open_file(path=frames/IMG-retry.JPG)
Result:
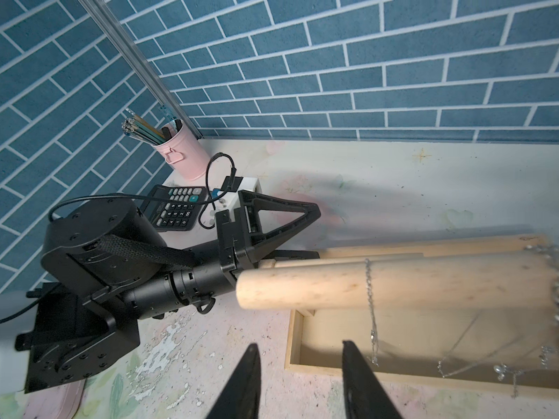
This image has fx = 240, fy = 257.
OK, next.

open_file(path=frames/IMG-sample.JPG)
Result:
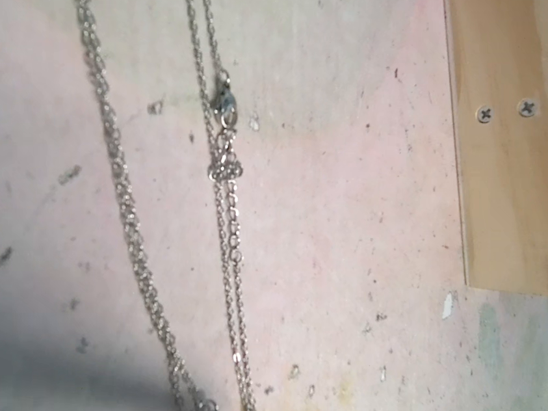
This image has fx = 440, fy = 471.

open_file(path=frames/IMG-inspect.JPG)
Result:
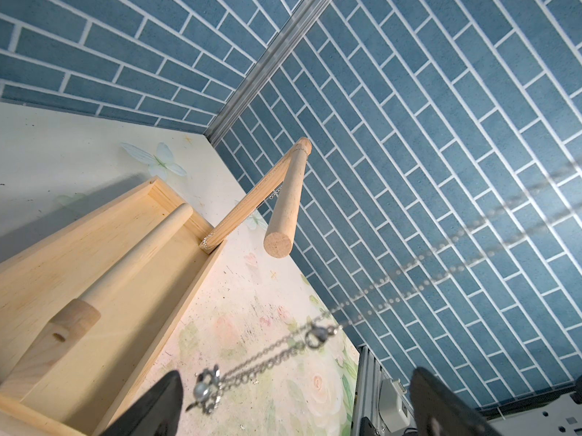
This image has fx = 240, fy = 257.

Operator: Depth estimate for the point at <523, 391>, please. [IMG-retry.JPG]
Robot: It's about 0.213 m away.
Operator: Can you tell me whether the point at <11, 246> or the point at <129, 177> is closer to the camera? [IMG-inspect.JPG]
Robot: Going with the point at <11, 246>.
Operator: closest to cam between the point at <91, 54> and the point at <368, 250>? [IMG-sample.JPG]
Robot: Closer: the point at <91, 54>
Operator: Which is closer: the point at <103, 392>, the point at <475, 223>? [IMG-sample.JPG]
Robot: Pretty sure it's the point at <103, 392>.
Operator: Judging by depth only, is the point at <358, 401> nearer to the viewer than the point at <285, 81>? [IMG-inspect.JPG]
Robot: yep
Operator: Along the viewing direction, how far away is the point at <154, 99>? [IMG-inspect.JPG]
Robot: 0.512 m.
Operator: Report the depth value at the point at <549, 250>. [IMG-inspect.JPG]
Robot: About 0.508 m from the camera.
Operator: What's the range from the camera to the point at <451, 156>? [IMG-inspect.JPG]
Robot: Depth: 0.545 m.
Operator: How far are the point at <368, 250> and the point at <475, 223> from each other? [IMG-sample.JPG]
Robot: roughly 0.081 m
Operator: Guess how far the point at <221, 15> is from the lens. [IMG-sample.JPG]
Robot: I'd estimate 0.103 m.
